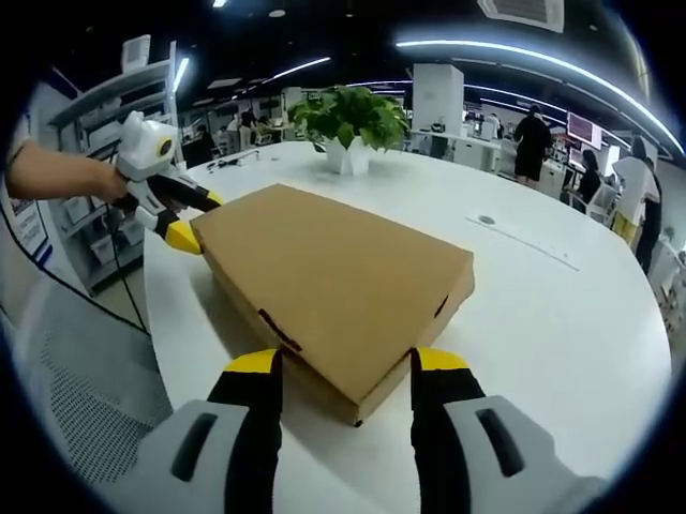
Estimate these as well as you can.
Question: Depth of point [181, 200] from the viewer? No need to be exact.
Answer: 0.25 m

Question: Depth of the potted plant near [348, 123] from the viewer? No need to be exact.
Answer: 0.53 m

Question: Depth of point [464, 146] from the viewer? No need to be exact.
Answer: 2.44 m

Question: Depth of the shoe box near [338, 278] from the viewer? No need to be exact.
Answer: 0.14 m

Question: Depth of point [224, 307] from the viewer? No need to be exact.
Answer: 0.25 m

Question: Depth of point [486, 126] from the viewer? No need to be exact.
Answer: 3.81 m

